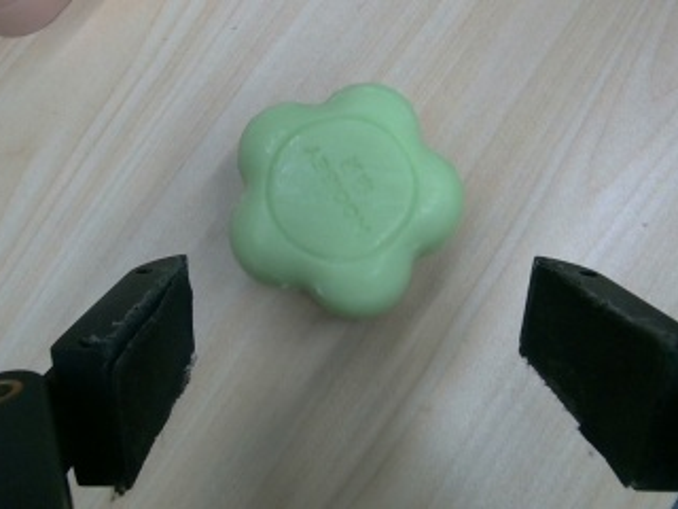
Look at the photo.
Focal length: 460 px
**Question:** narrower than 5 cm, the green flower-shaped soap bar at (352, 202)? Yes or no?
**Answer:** no

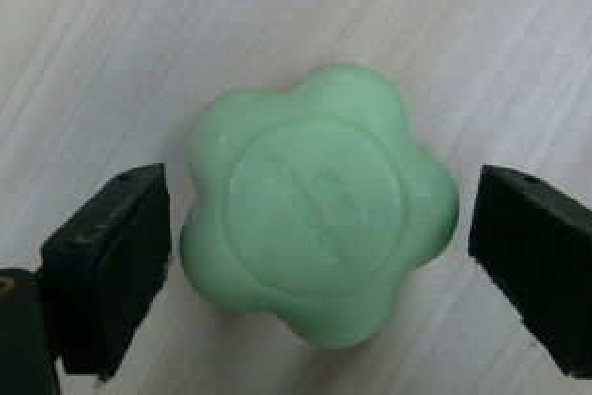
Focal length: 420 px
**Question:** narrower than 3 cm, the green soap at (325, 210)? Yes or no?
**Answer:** no

